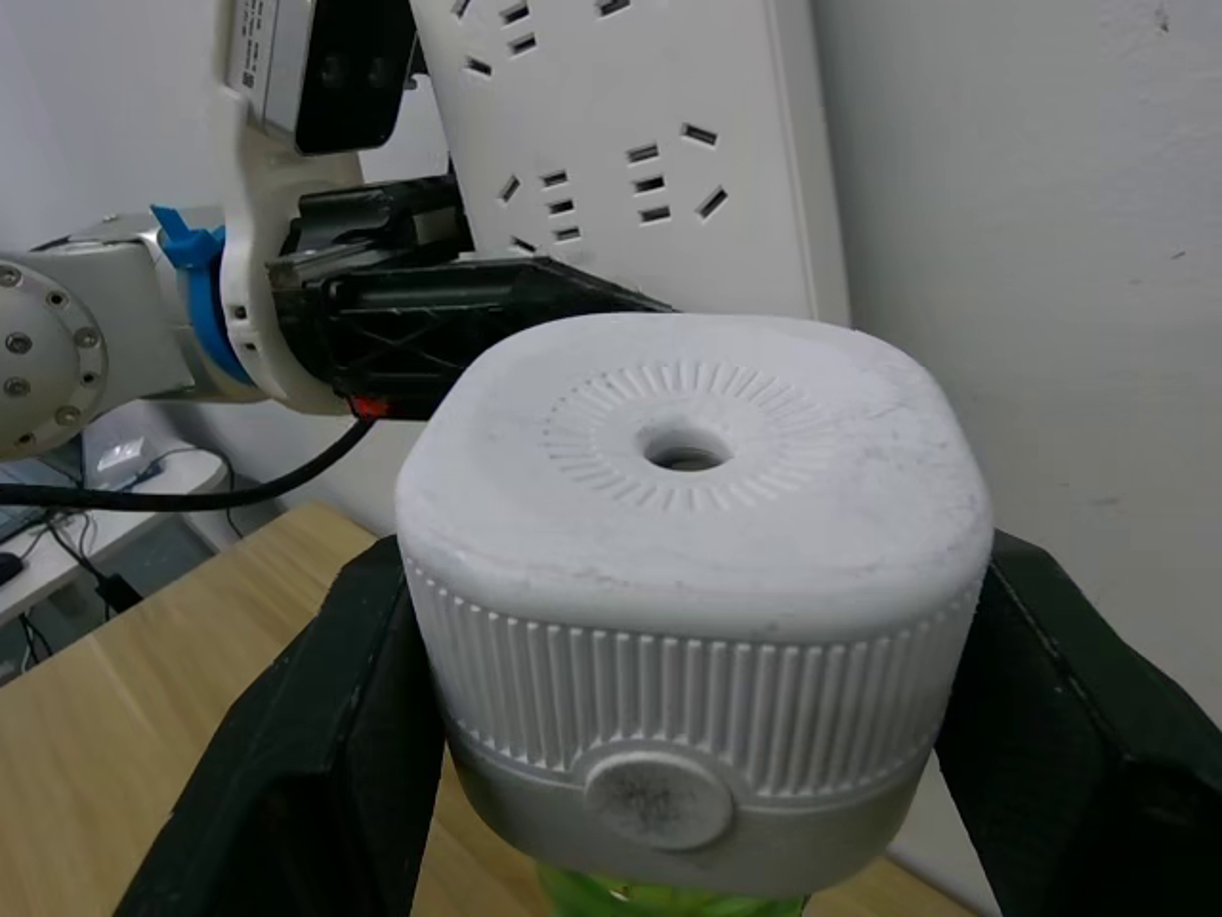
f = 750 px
the white mosquito repellent heater located at column 688, row 514 grasp width: 51 millimetres.
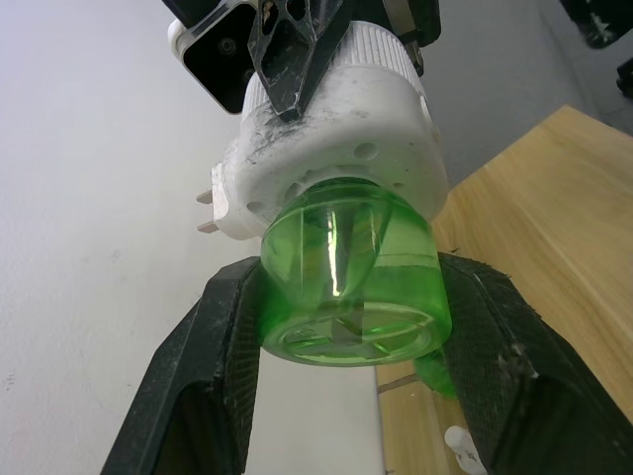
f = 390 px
the green liquid bottle located at column 355, row 274 grasp width: 37 millimetres.
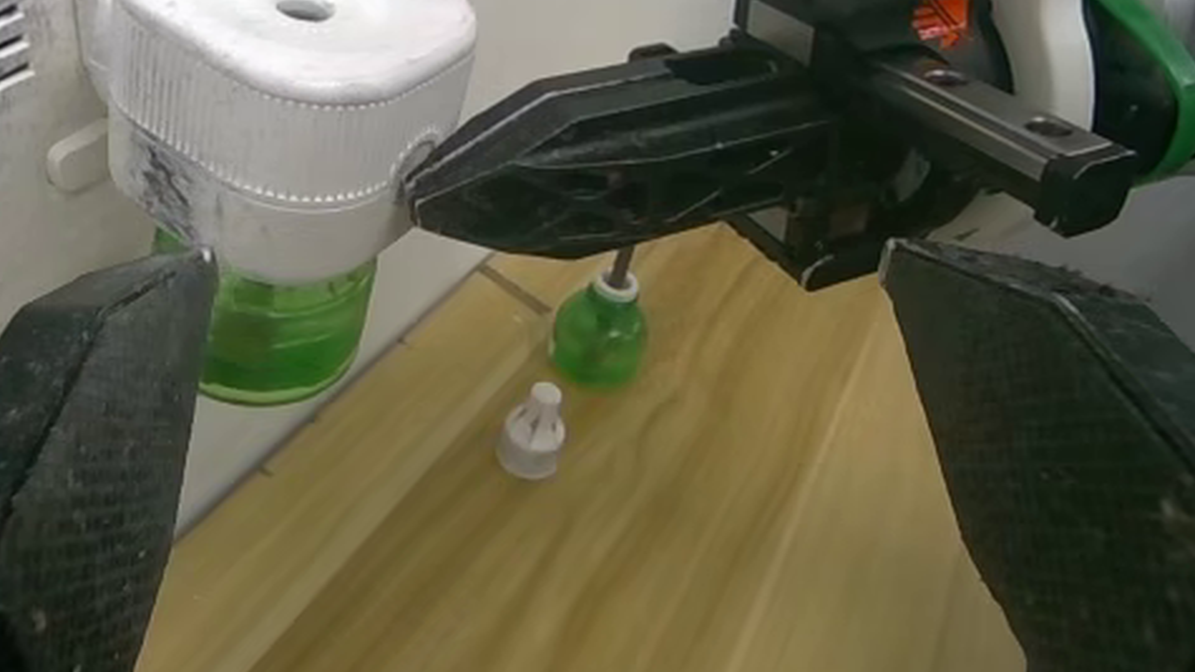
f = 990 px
the uncapped green bottle located at column 597, row 338 grasp width: 40 millimetres.
